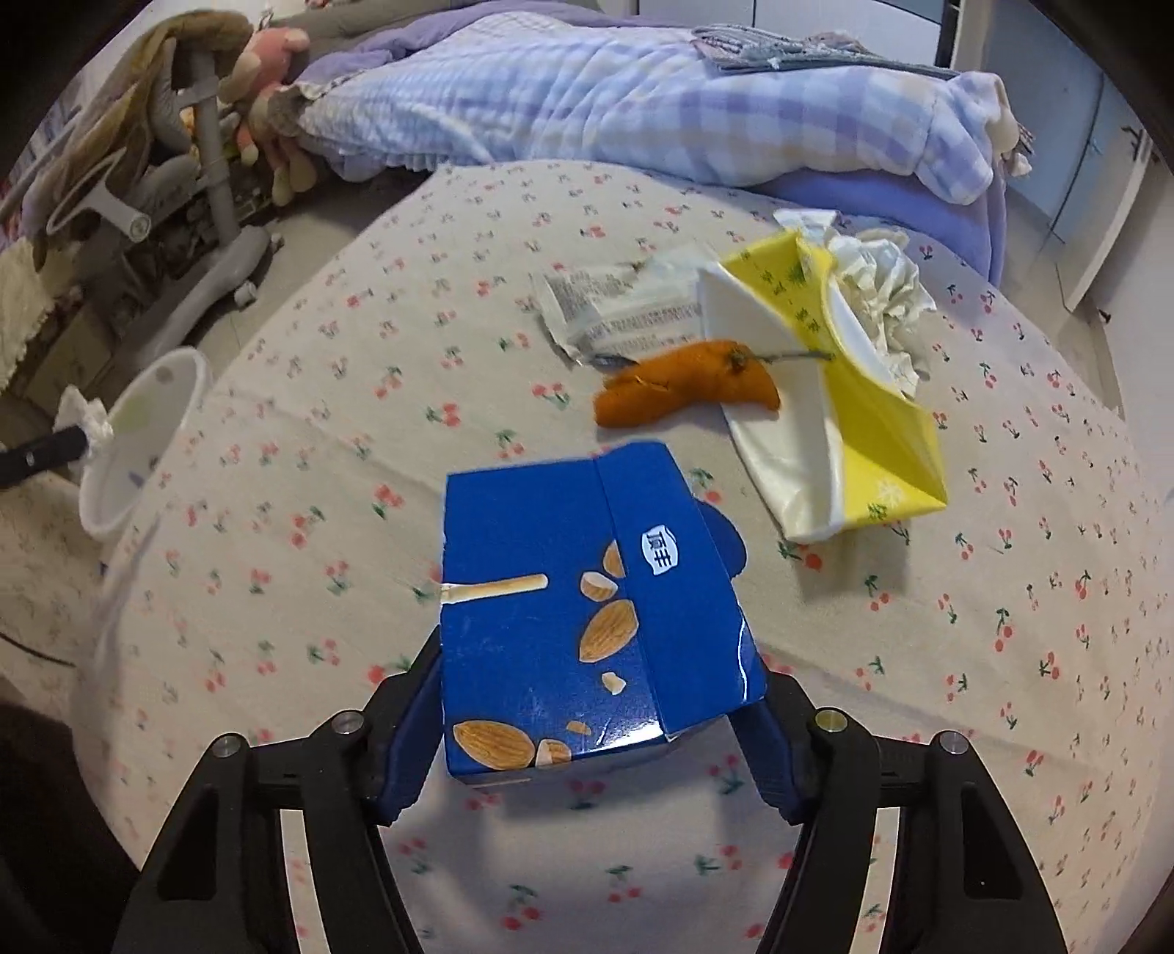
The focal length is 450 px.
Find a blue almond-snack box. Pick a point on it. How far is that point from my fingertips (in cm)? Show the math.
Where the fingertips would meet: at (594, 641), depth ≈ 12.9 cm
Blue almond-snack box: at (580, 623), depth ≈ 9.0 cm
Forward = object depth - fingertip depth = 9.0 - 12.9 = -3.9 cm
Right of the fingertips ≈ -0.3 cm
Down from the fingertips ≈ -1.5 cm
Distance = √(forward² + right² + down²) = √((-3.9)² + (-0.3)² + (-1.5)²) = 4.2 cm
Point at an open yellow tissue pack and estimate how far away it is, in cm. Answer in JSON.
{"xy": [843, 411], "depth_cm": 12.7}
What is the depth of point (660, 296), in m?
0.182
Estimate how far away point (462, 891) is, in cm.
10.3
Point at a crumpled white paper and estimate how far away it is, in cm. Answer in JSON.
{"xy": [880, 293], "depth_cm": 16.5}
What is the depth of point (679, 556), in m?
0.098
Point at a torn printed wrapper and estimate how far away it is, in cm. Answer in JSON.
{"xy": [624, 311], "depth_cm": 18.0}
